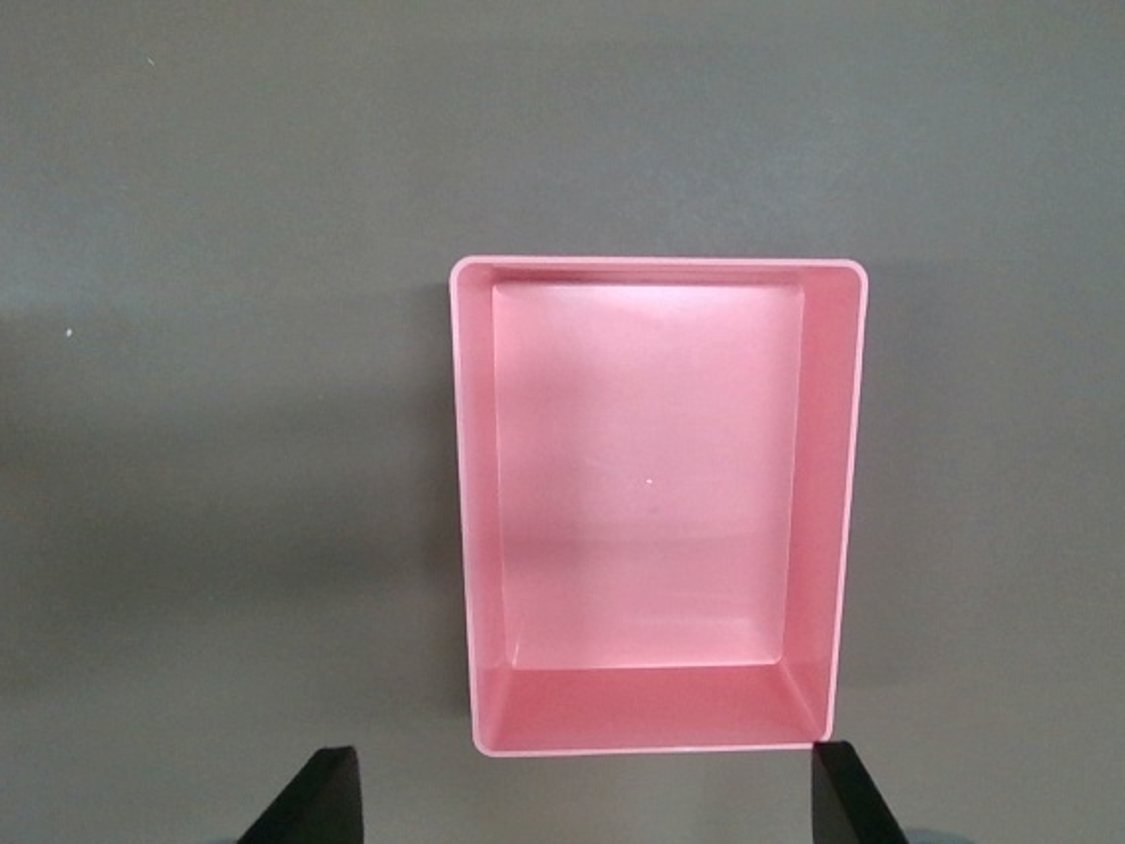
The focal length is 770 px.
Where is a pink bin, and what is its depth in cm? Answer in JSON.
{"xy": [657, 410], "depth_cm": 55.4}
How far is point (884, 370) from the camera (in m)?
0.556
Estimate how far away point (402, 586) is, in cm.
57.8
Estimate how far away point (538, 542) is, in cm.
57.6
